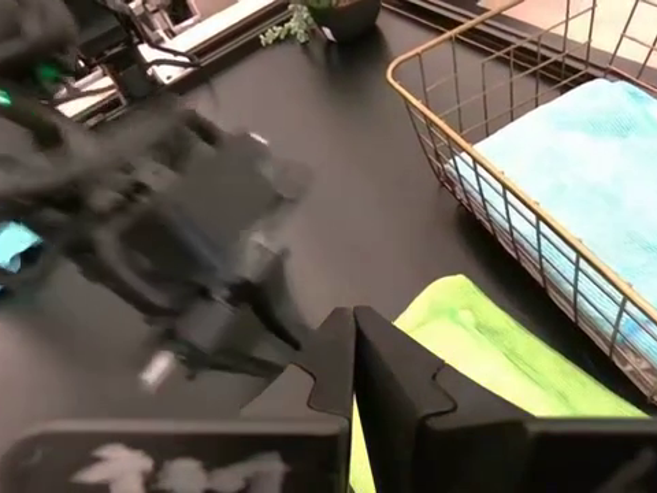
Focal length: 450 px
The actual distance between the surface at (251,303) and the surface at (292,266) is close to eighteen centimetres.
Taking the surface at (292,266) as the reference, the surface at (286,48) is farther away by twenty-four centimetres.
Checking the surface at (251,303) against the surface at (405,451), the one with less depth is the surface at (405,451).
